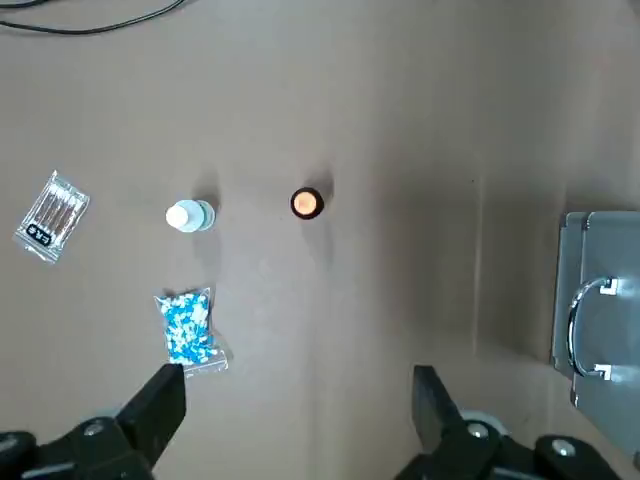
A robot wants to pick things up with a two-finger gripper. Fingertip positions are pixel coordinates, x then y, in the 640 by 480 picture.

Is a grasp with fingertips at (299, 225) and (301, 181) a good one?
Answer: Yes

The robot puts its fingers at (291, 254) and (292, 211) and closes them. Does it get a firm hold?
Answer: No

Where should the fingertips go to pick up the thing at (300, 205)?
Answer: [[302, 224], [312, 182]]

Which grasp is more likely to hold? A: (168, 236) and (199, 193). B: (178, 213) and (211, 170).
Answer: A

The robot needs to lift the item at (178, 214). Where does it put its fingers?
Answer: [[186, 191], [186, 240]]

